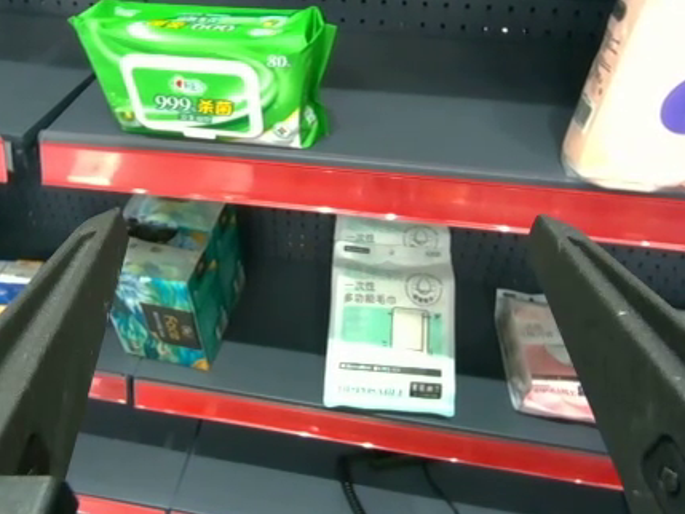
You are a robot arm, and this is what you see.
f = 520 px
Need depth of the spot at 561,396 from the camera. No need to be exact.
70 cm

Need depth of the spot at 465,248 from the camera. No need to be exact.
82 cm

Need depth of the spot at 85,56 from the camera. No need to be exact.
55 cm

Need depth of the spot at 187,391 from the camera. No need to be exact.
66 cm

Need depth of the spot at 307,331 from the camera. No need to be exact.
76 cm

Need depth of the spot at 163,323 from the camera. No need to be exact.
63 cm

